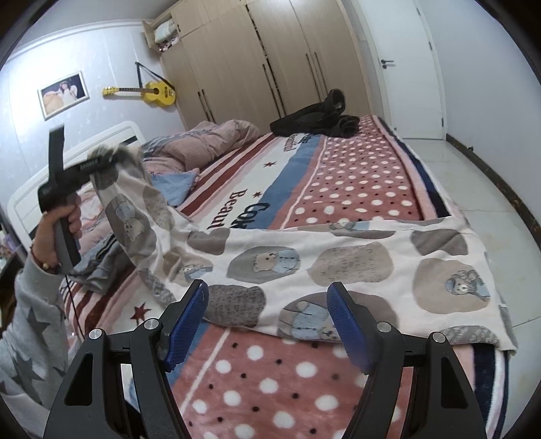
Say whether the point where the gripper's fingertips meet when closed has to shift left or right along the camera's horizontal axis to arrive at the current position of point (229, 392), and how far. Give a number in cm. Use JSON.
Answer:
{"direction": "left", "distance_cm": 3.9}

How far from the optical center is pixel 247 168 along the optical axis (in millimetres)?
763

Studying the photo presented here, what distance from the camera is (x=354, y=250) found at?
0.264m

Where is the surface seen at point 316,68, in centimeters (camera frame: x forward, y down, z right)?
(143.4, -147.1, 46.4)

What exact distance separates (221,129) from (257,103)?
1044 mm

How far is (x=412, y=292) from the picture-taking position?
181mm

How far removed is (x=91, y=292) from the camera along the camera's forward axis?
0.410 meters

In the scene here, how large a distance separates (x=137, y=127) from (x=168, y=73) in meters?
0.947

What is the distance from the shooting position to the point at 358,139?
68.2cm

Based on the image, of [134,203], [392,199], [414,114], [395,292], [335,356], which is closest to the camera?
[335,356]

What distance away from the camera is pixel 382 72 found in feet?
5.120

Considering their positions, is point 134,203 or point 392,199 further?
point 392,199

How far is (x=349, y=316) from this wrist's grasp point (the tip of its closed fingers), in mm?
58

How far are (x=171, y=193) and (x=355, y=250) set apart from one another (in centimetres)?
69.6

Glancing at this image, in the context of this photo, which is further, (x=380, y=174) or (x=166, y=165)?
(x=166, y=165)

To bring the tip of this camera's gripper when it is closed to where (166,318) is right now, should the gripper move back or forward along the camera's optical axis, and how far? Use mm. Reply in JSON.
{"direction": "back", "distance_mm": 45}

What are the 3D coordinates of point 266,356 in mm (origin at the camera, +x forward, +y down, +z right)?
(194, 135, 1)

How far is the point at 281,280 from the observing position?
0.249m

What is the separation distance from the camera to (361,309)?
3.48 inches

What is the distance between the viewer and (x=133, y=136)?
1.551 meters

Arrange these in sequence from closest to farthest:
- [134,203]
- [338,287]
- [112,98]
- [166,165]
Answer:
[338,287], [134,203], [166,165], [112,98]

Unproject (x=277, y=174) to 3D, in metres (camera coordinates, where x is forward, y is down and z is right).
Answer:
(0.613, -0.169, 0.036)

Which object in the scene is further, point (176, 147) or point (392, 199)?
point (176, 147)

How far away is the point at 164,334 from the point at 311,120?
1029mm

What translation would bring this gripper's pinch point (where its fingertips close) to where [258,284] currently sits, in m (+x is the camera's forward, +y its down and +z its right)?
(0.125, 0.031, -0.010)

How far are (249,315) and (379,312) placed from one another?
0.467 feet

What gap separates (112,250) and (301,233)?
429mm
